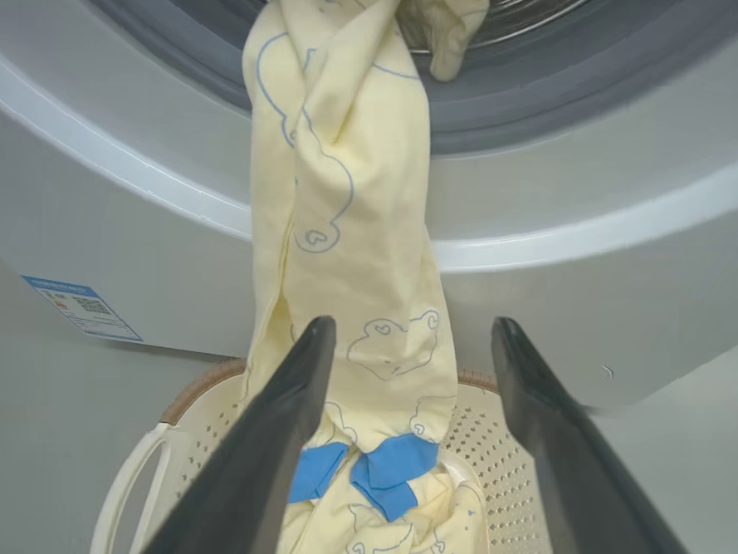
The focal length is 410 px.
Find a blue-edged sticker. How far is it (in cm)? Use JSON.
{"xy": [80, 308], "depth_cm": 36.4}
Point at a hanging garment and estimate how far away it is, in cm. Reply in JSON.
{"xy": [346, 254], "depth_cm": 21.1}
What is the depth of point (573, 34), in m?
0.189
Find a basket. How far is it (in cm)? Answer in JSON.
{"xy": [496, 462], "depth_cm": 36.8}
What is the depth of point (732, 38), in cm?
15.7
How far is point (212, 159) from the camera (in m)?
0.232
